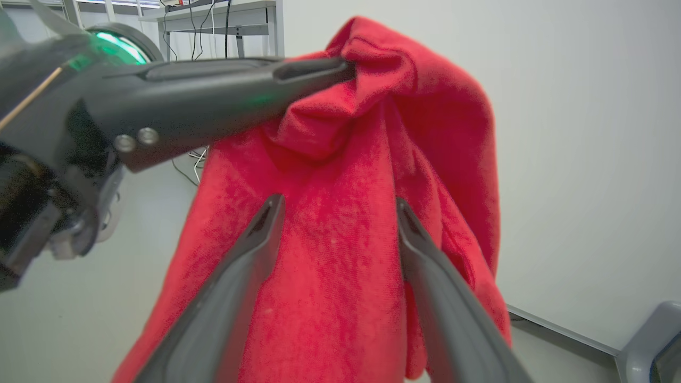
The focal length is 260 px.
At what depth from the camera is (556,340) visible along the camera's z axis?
2.079 feet

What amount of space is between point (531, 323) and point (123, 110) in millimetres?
920

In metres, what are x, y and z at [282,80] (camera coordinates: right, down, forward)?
(-0.018, -0.036, 0.086)

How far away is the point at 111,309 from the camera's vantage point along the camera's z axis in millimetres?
644

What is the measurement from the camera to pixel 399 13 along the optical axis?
53.5 centimetres

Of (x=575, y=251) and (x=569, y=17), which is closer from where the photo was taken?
(x=569, y=17)

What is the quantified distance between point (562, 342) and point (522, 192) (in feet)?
1.45

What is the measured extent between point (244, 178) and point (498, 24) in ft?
1.83

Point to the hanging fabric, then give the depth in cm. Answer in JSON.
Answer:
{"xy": [341, 159], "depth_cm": 10.3}

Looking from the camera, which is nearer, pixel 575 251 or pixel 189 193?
pixel 575 251

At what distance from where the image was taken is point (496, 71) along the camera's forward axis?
47.8 centimetres

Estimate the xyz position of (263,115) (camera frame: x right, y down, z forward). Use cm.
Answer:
(-2.5, -2.5, 8.7)

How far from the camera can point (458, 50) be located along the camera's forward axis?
49.9 centimetres

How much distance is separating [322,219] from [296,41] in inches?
28.88

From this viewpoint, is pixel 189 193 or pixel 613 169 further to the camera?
pixel 189 193

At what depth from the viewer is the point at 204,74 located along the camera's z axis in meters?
0.08

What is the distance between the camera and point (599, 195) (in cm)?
45.3

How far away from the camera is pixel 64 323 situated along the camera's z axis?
60.4 centimetres
